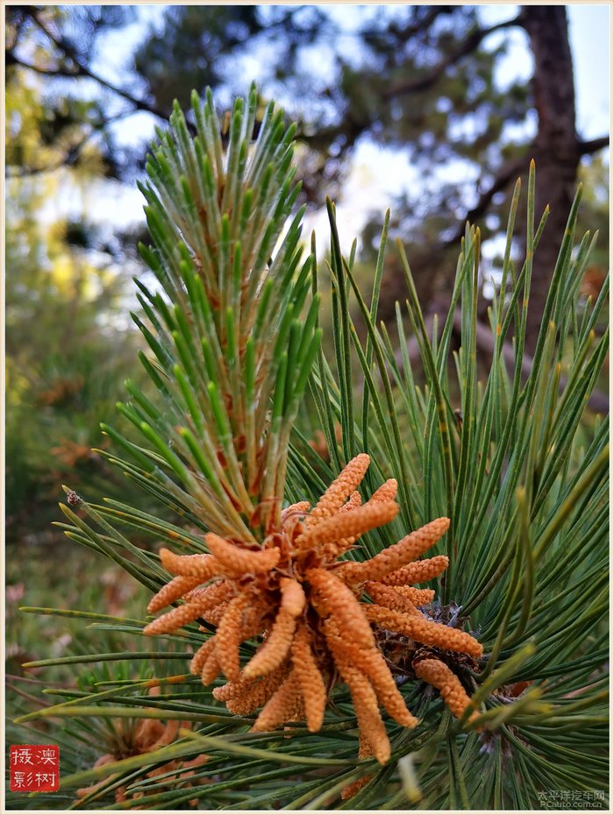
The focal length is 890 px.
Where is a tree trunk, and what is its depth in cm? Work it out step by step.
Location: (551, 145)
Edges: (532, 350), (553, 5)
Size in the image = √((553 − 532)² + (350 − 5)²) = 346 px
Physical size ≈ 140.0 cm
Distance = focal length × physical size ÷ size in the image = 890 × 140.0 ÷ 346 = 360.1 cm
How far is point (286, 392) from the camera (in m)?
1.27
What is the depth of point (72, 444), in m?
3.48
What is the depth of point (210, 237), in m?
1.33
